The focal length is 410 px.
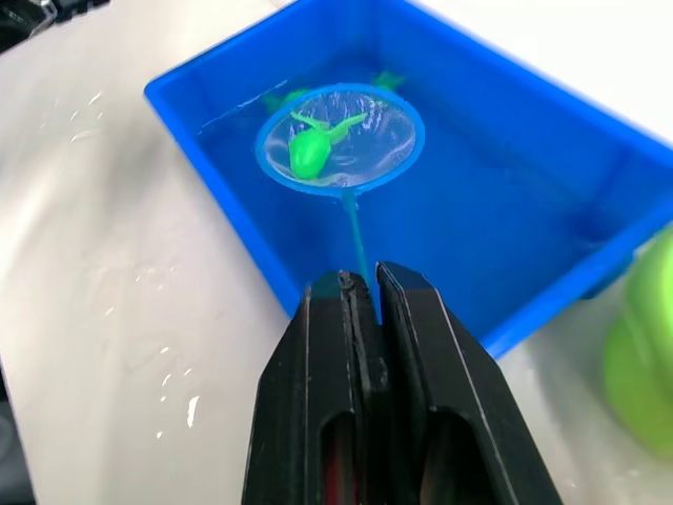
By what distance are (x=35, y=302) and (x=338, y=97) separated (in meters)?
0.26

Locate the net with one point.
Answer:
[339,138]

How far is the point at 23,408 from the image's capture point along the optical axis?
250 millimetres

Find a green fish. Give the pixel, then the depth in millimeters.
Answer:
[312, 146], 200 millimeters

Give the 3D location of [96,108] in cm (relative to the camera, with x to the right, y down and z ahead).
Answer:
(-25.0, -14.6, 42.4)

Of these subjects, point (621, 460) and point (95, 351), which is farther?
point (95, 351)

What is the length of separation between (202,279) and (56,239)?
0.486ft

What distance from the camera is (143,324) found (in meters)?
0.26

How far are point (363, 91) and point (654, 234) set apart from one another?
142mm

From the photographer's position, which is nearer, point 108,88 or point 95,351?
point 95,351

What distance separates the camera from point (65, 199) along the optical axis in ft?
1.15

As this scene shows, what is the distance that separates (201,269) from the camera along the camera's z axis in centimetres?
27.7

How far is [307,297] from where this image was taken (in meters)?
0.07

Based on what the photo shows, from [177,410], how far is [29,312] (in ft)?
0.49

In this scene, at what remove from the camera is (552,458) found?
17.8cm

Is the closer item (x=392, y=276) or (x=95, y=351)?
(x=392, y=276)

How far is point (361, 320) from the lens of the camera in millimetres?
73

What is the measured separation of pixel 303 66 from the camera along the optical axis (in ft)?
1.10

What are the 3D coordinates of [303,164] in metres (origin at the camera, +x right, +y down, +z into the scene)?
(-0.016, -0.041, 0.197)
